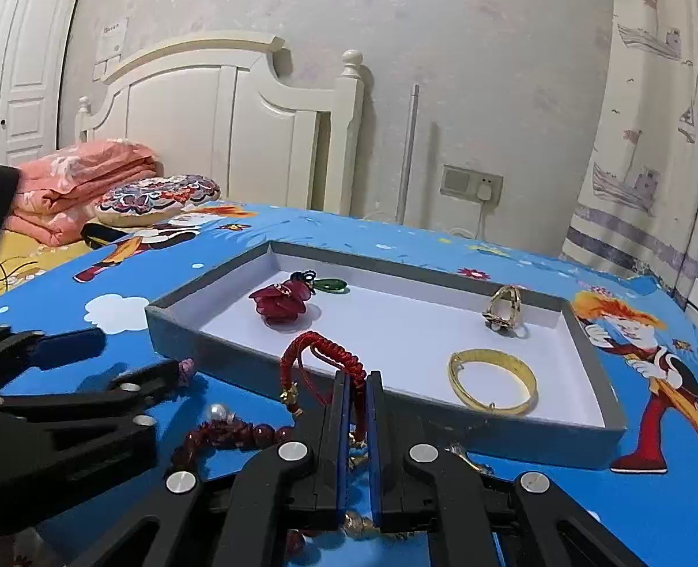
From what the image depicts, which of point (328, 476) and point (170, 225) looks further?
point (170, 225)

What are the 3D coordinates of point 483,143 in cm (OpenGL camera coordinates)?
(37.5, 39.9, -90.0)

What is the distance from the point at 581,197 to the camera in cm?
67.1

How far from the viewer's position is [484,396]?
19.9 cm

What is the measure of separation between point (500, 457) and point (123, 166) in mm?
1396

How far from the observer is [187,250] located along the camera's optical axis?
0.40m

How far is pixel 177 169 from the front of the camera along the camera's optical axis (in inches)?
47.99

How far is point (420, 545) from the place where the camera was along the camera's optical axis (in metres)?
0.11

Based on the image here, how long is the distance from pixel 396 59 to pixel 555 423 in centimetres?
104.6

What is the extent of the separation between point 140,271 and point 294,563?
332mm

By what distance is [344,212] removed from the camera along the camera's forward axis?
1060 millimetres

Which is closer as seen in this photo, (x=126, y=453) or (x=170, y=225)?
(x=126, y=453)

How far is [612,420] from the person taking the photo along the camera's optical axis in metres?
0.15

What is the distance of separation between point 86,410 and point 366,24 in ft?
3.77

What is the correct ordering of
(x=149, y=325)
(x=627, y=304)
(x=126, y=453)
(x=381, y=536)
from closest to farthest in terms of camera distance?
(x=126, y=453) → (x=381, y=536) → (x=149, y=325) → (x=627, y=304)

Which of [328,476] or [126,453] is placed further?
[126,453]

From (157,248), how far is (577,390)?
1.522ft

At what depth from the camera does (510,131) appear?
0.86 metres

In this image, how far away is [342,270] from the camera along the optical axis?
0.33 m

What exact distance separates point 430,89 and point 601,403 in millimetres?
966

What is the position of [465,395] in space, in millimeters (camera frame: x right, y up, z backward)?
(68, -65, -193)

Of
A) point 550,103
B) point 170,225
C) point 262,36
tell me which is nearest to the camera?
point 170,225

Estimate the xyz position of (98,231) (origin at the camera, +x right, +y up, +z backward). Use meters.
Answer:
(-0.689, 0.149, -0.796)
